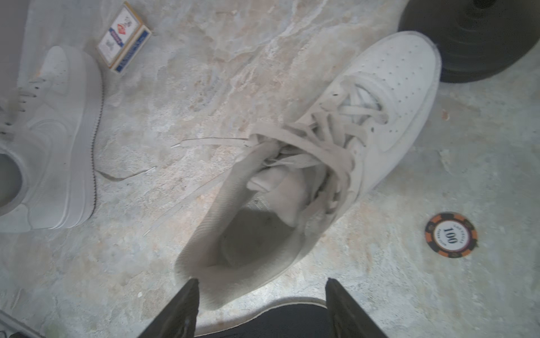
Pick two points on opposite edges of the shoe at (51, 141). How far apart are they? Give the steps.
Real size ~ 26.5 cm
Endpoints: (51, 48), (51, 228)
Apparent size = 228 - 48 = 180 px
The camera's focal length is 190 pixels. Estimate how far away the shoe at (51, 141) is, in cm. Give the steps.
Depth = focal length * real size / apparent size = 190 * 26.5 / 180 = 28.0 cm
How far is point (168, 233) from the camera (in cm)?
28.1
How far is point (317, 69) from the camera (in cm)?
23.2
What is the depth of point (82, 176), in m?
0.313
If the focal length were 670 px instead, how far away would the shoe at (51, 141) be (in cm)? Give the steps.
Depth = focal length * real size / apparent size = 670 * 26.5 / 180 = 98.6 cm
